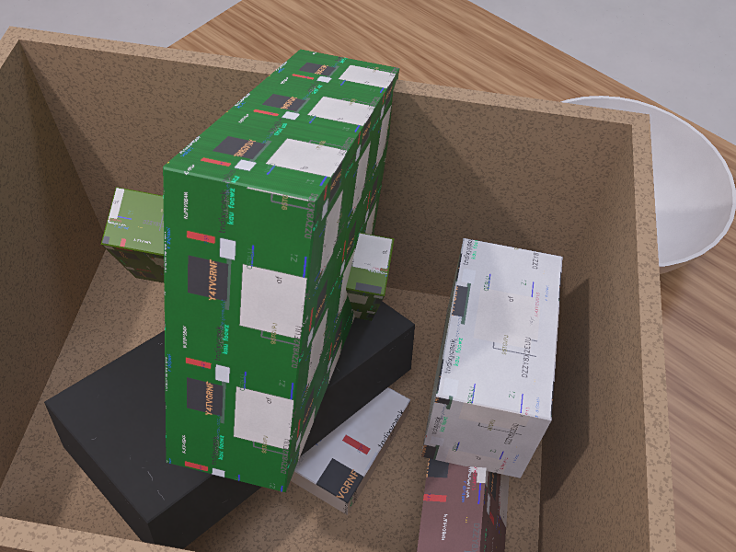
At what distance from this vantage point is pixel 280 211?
296 mm

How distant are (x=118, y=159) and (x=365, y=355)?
0.767 ft

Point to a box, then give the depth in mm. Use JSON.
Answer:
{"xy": [496, 359], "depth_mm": 411}

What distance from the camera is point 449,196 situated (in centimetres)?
52.3

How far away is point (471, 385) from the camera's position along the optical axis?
1.314 feet

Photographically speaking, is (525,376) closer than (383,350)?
Yes

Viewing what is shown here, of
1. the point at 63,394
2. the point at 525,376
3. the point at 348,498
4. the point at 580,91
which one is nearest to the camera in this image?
the point at 525,376

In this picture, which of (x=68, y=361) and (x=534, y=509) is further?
(x=68, y=361)

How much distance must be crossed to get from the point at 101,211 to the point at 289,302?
13.78 inches

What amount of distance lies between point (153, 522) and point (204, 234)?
0.190 metres

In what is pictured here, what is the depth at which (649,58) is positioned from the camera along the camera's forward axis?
68.38 inches

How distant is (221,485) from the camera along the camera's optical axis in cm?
44.2

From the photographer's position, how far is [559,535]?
463 mm

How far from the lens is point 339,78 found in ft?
1.396

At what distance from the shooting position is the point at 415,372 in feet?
1.935

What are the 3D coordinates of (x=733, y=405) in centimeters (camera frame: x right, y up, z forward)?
(28.6, -10.1, 58.6)

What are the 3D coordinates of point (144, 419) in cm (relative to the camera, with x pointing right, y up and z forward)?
(-13.6, -8.7, 45.7)

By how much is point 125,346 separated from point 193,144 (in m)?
0.319
